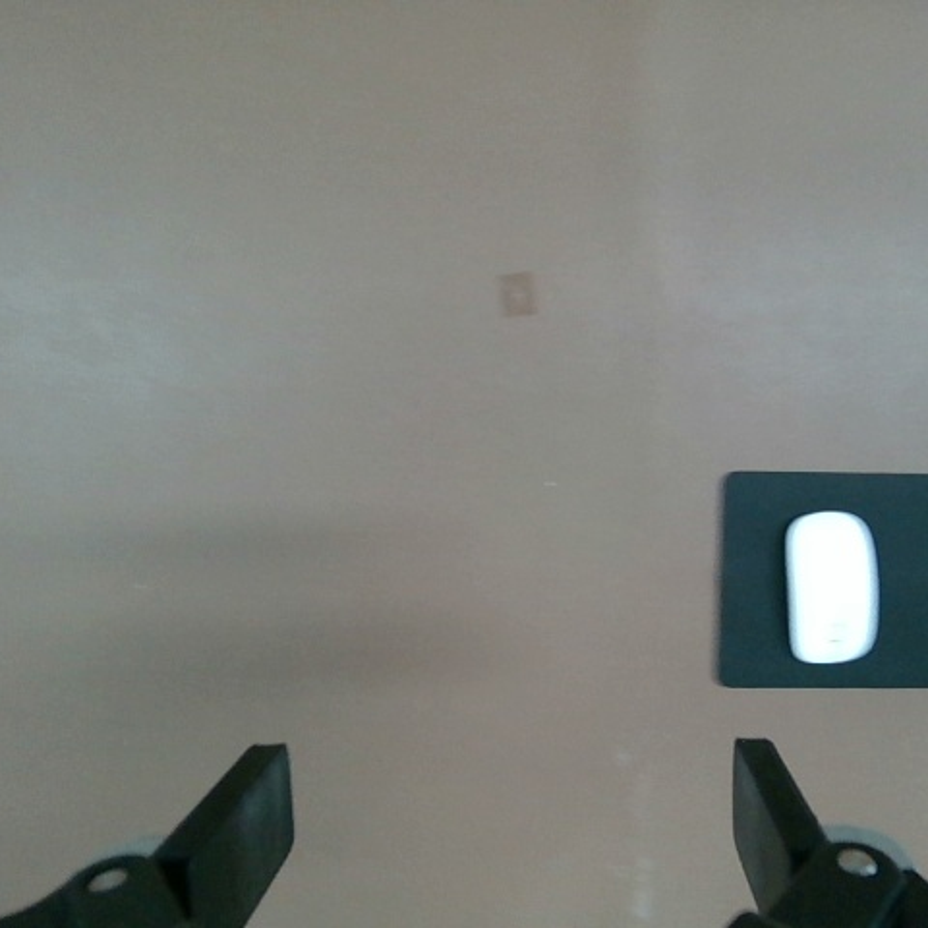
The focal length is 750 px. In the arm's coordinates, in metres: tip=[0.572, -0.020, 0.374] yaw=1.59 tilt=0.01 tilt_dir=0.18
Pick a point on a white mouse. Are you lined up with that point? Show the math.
White mouse: pixel (830, 546)
Where the gripper would land: (548, 508)
Offset right in the picture ~ 0.201 m
Offset up in the picture ~ -0.030 m
Picture right, in the arm's axes = (cos(yaw), sin(yaw)) = (cos(1.59), sin(1.59)) = (-0.019, 1.000)
Picture up, in the arm's axes = (-sin(yaw), cos(yaw)) = (-1.000, -0.019)
Move = offset right * picture right + offset up * picture up = 0.201 * (-0.019, 1.000) + (-0.030) * (-1.000, -0.019) = (0.026, 0.202) m
Goal = tip + move = (0.572, -0.020) + (0.026, 0.202) = (0.598, 0.182) m
Distance to move = sqrt(0.026**2 + 0.202**2) = 0.204 m
Lined up (within 0.02 m)? 0.204 >= 0.02, so no
